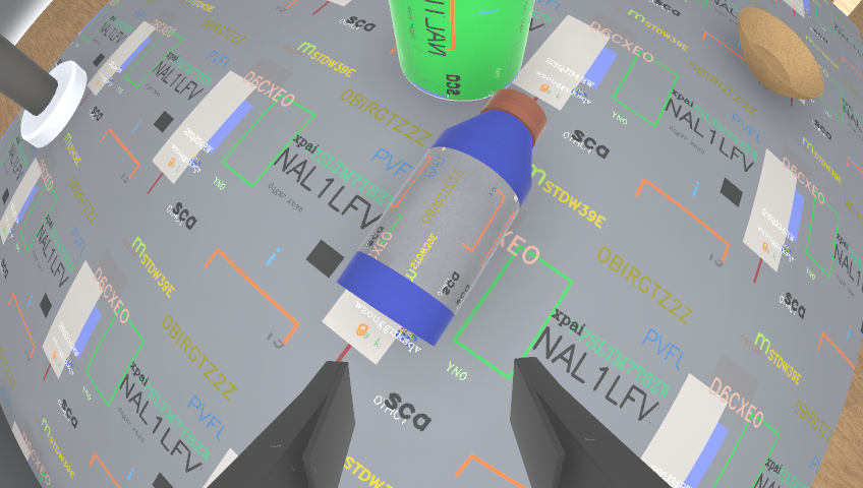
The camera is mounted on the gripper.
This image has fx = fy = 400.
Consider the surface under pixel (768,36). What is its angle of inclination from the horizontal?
49 degrees
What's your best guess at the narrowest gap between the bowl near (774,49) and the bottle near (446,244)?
0.190 meters
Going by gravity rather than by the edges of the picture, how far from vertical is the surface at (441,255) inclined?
67 degrees
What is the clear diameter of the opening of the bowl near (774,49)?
0.089 meters
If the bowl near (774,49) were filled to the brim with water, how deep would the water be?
0.025 meters
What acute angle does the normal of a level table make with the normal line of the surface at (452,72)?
90 degrees
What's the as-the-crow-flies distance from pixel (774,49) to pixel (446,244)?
0.339 meters
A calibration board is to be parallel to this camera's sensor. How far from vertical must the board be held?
74 degrees
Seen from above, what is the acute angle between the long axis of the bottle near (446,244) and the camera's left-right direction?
57 degrees
